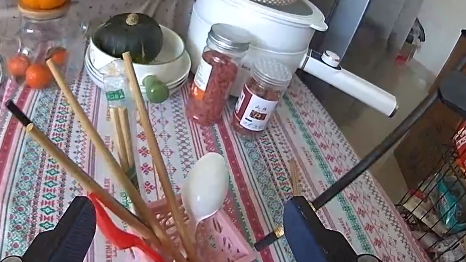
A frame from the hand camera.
Would you need to add to the squash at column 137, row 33's x-coordinate to reach the centre's x?
=> yes
Would the squash be on the right or left hand side of a person facing the camera head-on?
=> right
